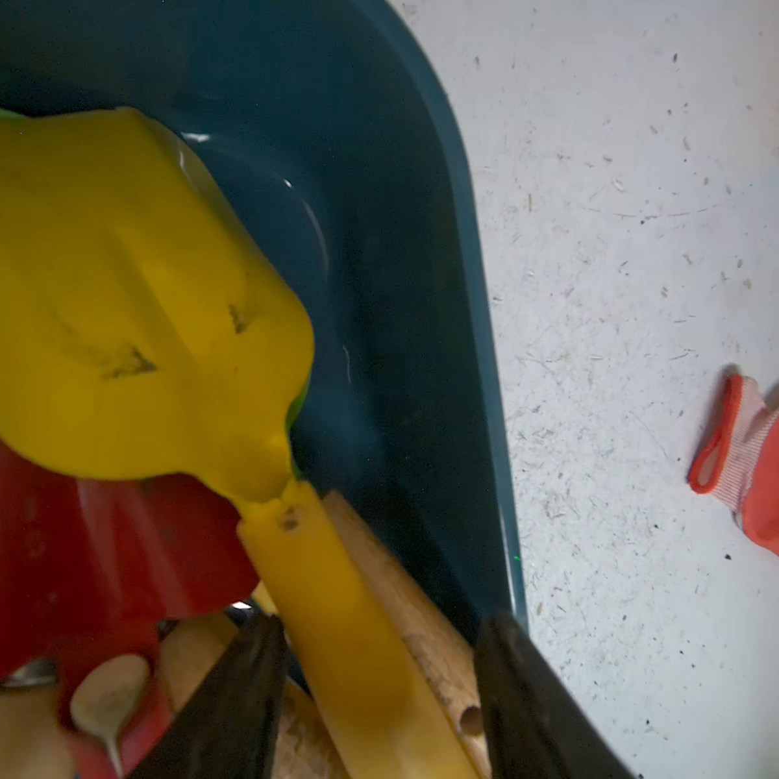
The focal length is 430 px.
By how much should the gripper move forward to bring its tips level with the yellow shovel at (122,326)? Roughly 19 mm.
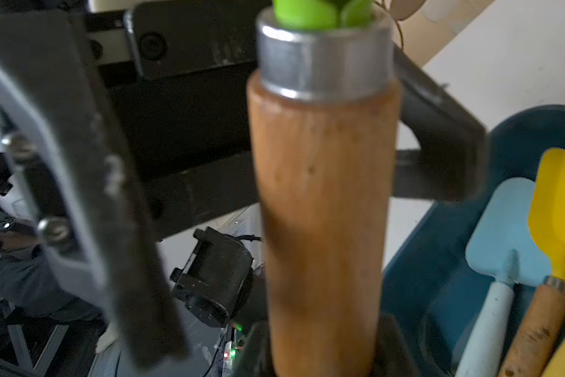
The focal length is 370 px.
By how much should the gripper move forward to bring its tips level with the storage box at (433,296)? Roughly 180 mm.
